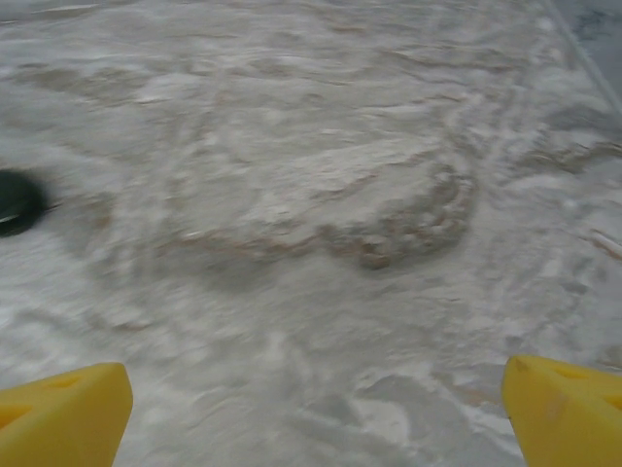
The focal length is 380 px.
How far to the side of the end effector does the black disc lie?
left 0.189m
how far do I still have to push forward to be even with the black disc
around 0.158m
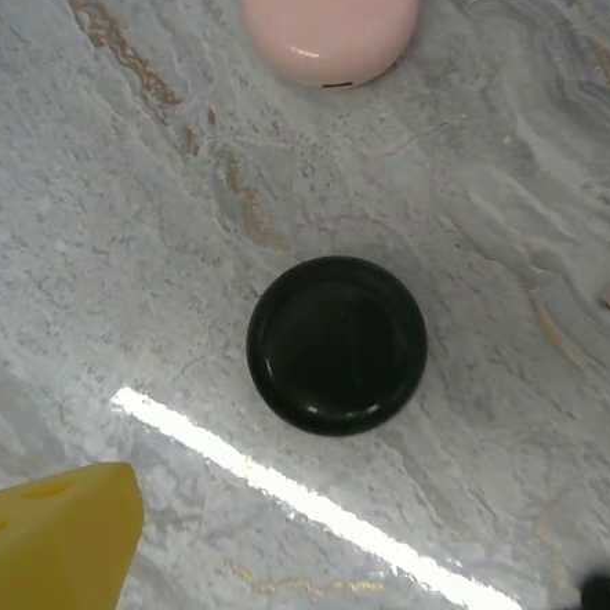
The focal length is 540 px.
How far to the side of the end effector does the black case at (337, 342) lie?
left 0.014m
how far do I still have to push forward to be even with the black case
around 0.054m
